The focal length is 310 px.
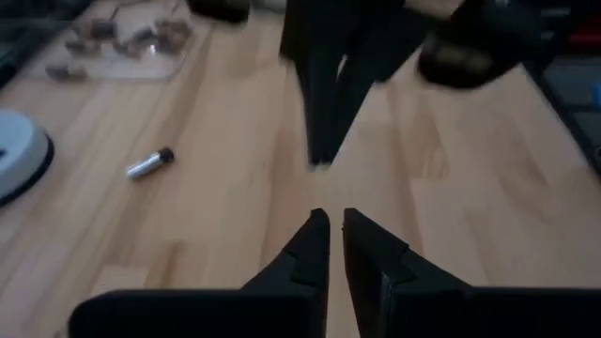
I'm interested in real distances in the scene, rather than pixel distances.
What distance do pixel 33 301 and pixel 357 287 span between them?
28.5cm

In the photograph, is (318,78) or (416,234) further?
(416,234)

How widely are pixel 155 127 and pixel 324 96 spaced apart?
287 millimetres

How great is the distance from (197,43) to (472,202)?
439mm

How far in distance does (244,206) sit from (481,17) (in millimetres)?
230

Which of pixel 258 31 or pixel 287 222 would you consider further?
pixel 258 31

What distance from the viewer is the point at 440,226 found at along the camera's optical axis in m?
0.276

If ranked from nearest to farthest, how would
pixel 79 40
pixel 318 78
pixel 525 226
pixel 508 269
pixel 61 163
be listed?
pixel 318 78 < pixel 508 269 < pixel 525 226 < pixel 61 163 < pixel 79 40

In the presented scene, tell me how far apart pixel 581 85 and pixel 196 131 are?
77.08 inches

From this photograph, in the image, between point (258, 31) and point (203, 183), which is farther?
point (258, 31)

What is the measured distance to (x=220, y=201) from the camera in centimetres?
29.5

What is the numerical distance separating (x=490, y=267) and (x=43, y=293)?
367 mm

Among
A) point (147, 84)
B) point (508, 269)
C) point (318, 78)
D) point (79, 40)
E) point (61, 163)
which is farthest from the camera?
point (79, 40)

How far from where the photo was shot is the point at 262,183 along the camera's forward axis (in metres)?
0.308

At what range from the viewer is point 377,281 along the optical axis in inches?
2.59

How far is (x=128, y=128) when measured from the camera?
1.179 ft

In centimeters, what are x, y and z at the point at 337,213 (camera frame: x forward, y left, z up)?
(28.5, -3.3, -3.9)

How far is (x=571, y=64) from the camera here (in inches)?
60.23

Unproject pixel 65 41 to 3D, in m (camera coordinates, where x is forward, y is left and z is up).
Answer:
(0.462, 0.365, 0.200)

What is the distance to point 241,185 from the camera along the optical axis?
1.006ft

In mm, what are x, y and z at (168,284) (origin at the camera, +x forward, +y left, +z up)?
(247, 109, -92)

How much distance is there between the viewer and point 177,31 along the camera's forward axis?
0.493 m

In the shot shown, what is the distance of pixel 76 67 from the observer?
43.3 centimetres
